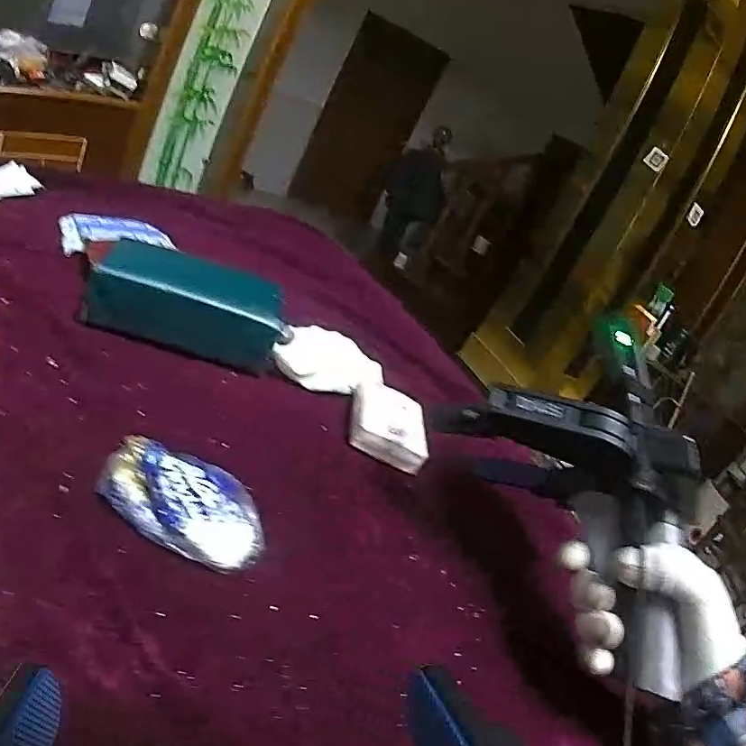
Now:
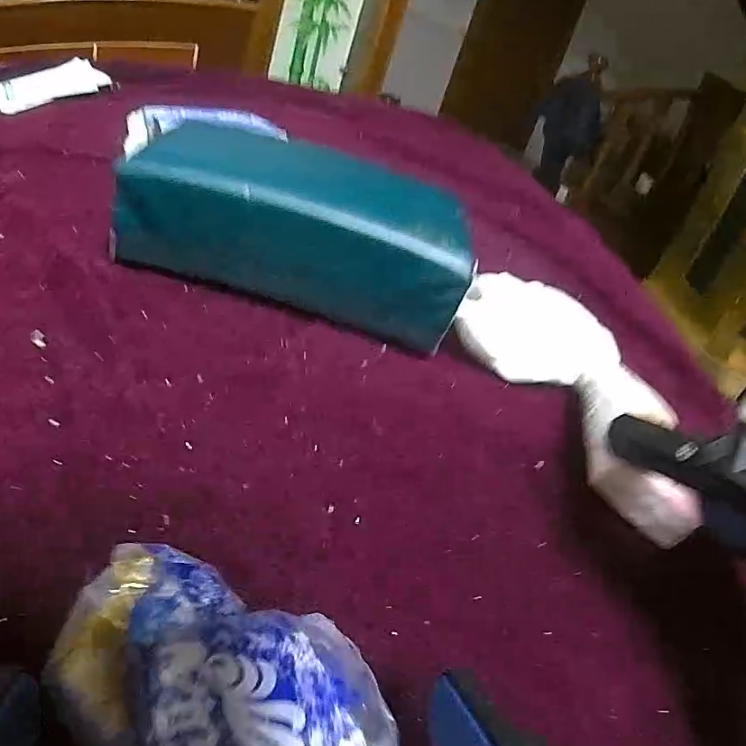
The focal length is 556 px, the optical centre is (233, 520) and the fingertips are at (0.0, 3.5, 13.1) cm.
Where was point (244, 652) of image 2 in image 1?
[194, 461]
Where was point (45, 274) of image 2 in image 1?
[44, 327]
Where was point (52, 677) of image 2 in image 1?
[105, 484]
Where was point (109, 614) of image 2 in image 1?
[134, 459]
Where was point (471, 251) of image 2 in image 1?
[283, 318]
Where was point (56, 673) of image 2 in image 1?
[109, 480]
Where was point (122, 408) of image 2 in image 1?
[105, 396]
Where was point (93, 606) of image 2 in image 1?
[119, 458]
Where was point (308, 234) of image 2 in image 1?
[193, 311]
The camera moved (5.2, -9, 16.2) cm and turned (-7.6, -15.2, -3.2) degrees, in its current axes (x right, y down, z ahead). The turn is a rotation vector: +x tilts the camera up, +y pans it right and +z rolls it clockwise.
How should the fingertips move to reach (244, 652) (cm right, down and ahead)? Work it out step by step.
In image 1: (194, 461)
Lens distortion: small
With the camera's turn undone = (194, 461) rotated by (7.6, 15.2, 3.2) degrees = (350, 385)
Parallax in y = 385 - 652 = -267 px
Pixels from centre = 385 - 520 = -135 px
Depth = (focal length * move down - pixels from centre * move ahead) / parallax = (556 * (-9) - (-135) * 16.2) / (-267) = (-5004 - (-2187)) / (-267) = -2817 / (-267) = 10.6 cm
Right of the camera = (x - centre x) * depth / focal length = (244 - 233) * 10.6 / 556 = 0.2 cm
Down from the camera = (y - centre y) * depth / focal length = (652 - 520) * 10.6 / 556 = 2.5 cm
Offset = (right, down, depth) - fingertips = (0.2, 2.5, 10.6) - (0.0, 3.5, 13.1) = (0.2, -1.0, -2.5) cm
If I closed now, would that point be between the fingertips? maybe
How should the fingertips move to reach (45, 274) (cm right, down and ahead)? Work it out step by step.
In image 1: (44, 327)
Lens distortion: noticeable, but triangulation still works here
With the camera's turn undone = (44, 327) rotated by (7.6, 15.2, 3.2) degrees = (205, 246)
Parallax in x = 205 - 45 = 160 px
Pixels from centre = 205 - 233 = -28 px
Depth = (focal length * move right - pixels from centre * move ahead) / parallax = (556 * 5.2 - (-28) * 16.2) / 160 = (2891.2 - (-453.6)) / 160 = 3344.8 / 160 = 20.9 cm
Right of the camera ≈ -7.9 cm
Down from the camera ≈ -10.4 cm
Offset = (right, down, depth) - fingertips = (-7.9, -10.4, 20.9) - (0.0, 3.5, 13.1) = (-7.9, -13.9, 7.8) cm
If I closed now, would that point be between the fingertips? no
